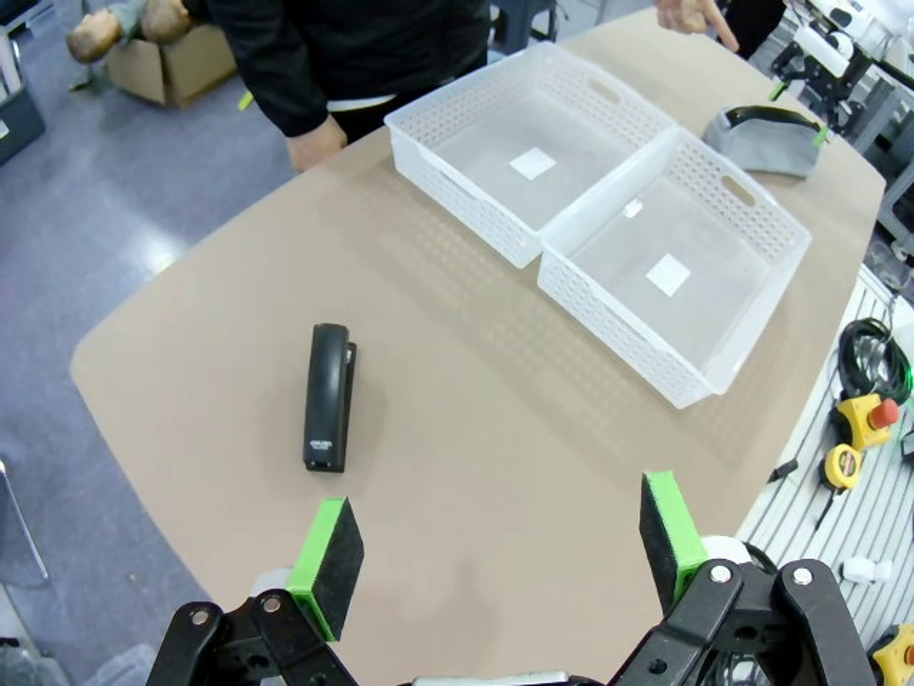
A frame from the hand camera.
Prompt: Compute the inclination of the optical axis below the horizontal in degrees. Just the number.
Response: 63

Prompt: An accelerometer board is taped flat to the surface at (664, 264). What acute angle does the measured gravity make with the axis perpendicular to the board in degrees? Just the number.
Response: 0

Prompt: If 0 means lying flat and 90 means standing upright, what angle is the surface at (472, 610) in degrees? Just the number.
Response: 0

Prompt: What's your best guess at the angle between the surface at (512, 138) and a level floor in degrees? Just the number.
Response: 1

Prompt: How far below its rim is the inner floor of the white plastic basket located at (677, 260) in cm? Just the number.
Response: 7

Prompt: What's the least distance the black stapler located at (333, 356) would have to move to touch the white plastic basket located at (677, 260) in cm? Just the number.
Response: 18

